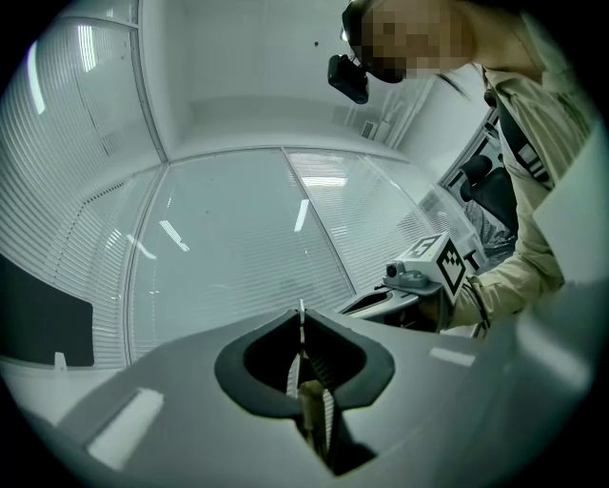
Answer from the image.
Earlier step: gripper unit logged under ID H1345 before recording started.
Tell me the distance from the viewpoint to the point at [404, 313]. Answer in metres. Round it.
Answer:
approx. 0.13 metres
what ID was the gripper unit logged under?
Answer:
H1345
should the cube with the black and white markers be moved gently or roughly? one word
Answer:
Gently
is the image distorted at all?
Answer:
Yes, strong fisheye distortion
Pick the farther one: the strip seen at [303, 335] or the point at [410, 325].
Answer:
the point at [410, 325]
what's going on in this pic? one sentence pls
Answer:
A fisheye view over a gripper's jaws shows a person in a light jacket and headgear holding a device with a marker cube, in a white room with glass panels and blinds.
